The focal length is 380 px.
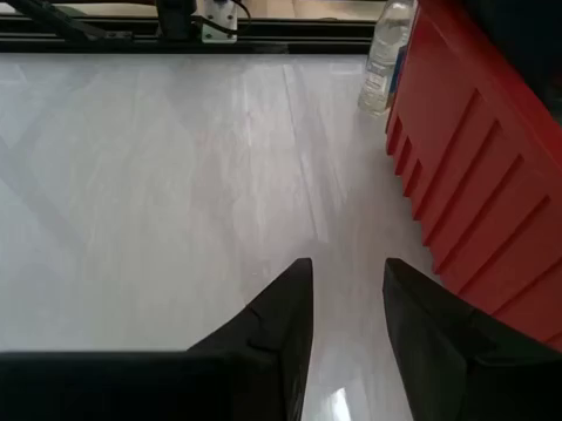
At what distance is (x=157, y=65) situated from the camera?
568 mm

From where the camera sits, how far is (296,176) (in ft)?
1.490

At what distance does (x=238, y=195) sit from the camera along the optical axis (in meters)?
0.437

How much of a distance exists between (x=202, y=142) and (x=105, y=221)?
14.7 centimetres

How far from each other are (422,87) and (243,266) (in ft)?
0.794

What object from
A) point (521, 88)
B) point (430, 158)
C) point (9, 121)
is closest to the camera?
point (521, 88)

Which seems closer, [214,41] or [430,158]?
[430,158]

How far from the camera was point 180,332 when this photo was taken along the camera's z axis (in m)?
0.347

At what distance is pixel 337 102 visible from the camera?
0.535 meters

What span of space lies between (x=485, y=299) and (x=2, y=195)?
0.486 metres

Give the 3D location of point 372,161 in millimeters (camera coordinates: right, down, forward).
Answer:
(115, -62, 471)

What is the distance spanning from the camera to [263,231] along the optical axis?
41.0 centimetres

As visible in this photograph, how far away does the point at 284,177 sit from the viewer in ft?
1.488

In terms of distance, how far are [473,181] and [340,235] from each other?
15.9 centimetres

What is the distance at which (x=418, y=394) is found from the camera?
0.257ft

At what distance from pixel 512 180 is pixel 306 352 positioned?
21.0 cm

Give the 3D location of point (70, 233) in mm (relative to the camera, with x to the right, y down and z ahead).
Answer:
(-212, 24, 402)

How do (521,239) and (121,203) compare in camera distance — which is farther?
(121,203)

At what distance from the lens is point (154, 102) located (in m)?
0.521

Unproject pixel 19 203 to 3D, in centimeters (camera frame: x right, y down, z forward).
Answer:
(-27.5, -0.7, 42.1)

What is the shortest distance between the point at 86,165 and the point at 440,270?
0.406 meters

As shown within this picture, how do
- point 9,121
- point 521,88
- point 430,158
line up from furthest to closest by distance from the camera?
1. point 9,121
2. point 430,158
3. point 521,88

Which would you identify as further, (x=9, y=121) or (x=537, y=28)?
(x=9, y=121)
